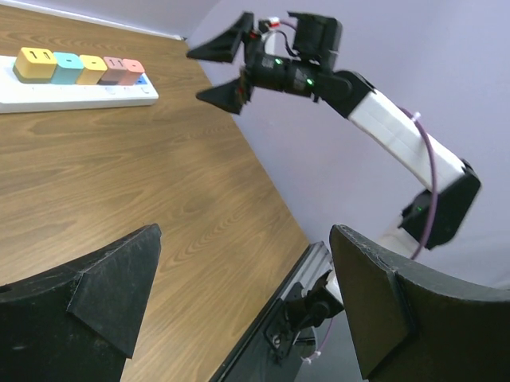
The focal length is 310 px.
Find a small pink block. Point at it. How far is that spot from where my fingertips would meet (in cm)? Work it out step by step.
Where the fingertips would meet: at (244, 229), depth ≈ 14.9 cm
Small pink block: at (133, 67), depth ≈ 56.8 cm
Forward = object depth − fingertip depth = 56.8 − 14.9 = 41.9 cm
Right of the fingertips ≈ -22.1 cm
Down from the fingertips ≈ -25.2 cm
Straight-line distance = √(forward² + right² + down²) = √(41.9² + (-22.1)² + (-25.2)²) = 53.7 cm
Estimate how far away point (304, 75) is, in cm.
48.8
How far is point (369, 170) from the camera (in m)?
0.831
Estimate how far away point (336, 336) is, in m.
0.805
